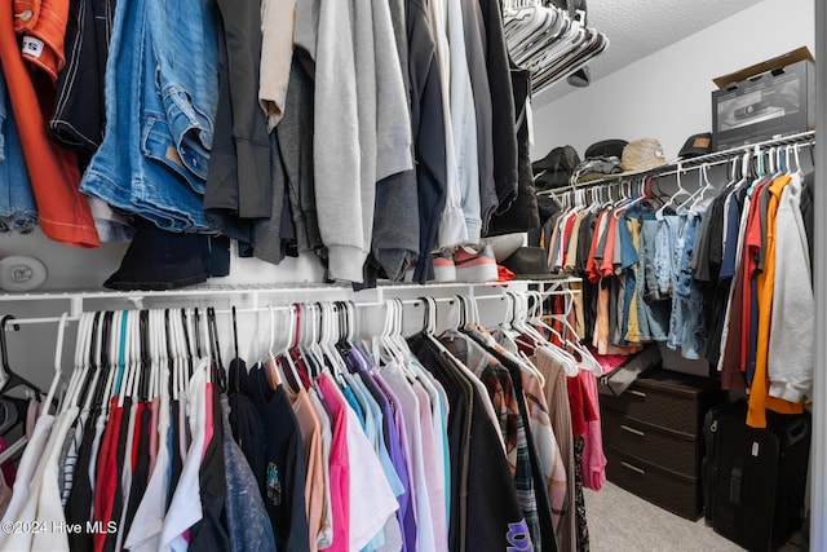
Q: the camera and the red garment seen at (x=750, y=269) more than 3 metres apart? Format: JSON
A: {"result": false}
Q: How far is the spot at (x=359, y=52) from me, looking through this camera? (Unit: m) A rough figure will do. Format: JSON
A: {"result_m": 0.8}
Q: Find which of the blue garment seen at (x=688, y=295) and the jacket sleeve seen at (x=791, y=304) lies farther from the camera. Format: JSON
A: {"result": "blue garment"}
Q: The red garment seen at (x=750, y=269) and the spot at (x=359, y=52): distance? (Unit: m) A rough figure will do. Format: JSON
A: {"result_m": 1.5}
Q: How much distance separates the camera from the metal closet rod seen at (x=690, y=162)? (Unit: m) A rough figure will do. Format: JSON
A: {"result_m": 1.8}
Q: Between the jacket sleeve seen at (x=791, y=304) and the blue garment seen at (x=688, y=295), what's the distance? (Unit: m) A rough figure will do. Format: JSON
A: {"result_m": 0.3}
